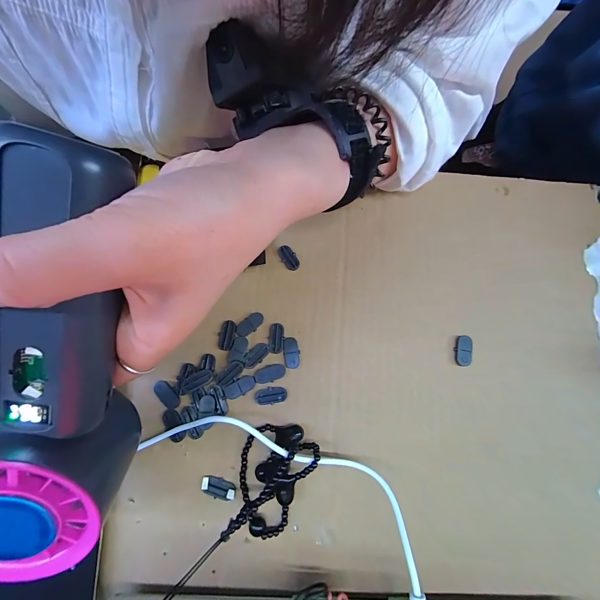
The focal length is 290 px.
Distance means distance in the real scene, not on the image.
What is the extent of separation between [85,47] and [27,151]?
13.6 centimetres

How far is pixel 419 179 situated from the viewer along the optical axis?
0.202 metres

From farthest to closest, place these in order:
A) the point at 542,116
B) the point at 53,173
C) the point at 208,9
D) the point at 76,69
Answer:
the point at 542,116 > the point at 76,69 > the point at 208,9 > the point at 53,173

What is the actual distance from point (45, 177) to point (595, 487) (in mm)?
310

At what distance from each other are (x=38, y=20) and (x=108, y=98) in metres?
0.042

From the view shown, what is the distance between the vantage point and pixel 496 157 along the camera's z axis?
401 millimetres

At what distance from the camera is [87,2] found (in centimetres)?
14.9

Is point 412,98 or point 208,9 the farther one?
point 412,98

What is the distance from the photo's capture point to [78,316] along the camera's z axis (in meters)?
0.096

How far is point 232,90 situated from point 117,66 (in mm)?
73

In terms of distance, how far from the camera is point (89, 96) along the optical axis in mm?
183

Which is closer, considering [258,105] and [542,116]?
[258,105]

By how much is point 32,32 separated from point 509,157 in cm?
46.9

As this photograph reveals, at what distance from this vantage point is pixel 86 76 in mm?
174

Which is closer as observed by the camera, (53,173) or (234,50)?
(53,173)

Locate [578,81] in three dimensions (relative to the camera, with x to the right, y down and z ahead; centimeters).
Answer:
(24.3, -19.1, 25.6)

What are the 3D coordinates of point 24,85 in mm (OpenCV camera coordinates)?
(-178, -139, 190)

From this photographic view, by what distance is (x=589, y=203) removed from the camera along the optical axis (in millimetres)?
223

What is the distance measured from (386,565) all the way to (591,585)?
12.6cm

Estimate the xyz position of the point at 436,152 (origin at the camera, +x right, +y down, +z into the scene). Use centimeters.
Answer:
(8.5, -9.2, 18.2)

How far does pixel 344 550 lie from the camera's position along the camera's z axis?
0.543 ft

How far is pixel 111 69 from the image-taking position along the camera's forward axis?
163mm

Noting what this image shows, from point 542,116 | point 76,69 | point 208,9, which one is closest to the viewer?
point 208,9
